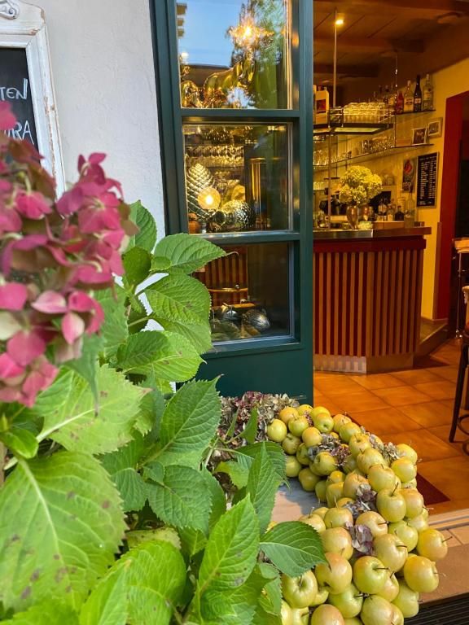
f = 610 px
How much distance separates the camera from the green apple at 370,574? Answer in centimeters. Number only.
Answer: 108.4
How much distance separates the camera from the wooden bar counter? Answer in centimeters. Number only.
Answer: 397.7
The green apple at 370,574 less wide than 4 cm? True or false?
Answer: false
Checking: how far is the green leaf at 88,416 from my camera right now? Answer in centimeters. Number only.
Answer: 72.8
I'm about to grab the green leaf at 88,416. How wide is it? Answer in centimeters. Number only.
Answer: 9.2
Tell me how far it is between the green leaf at 88,416 and the wooden bar counter at 366,297. Answer in centimeters. Number only.
Answer: 341.8
